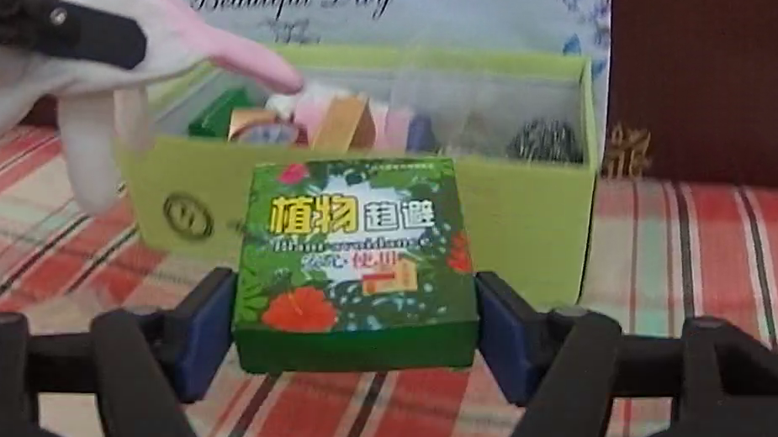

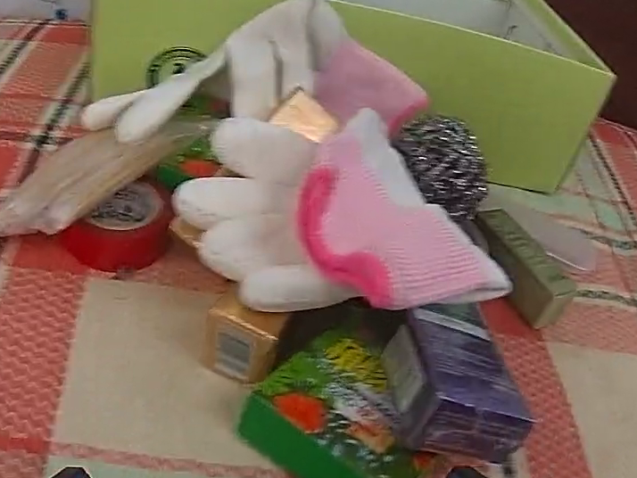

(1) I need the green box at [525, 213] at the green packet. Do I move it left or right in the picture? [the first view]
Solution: left
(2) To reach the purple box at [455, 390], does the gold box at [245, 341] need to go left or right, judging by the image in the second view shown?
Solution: right
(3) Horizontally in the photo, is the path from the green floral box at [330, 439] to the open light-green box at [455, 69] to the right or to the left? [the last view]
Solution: right
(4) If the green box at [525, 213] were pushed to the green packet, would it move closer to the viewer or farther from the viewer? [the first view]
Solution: closer
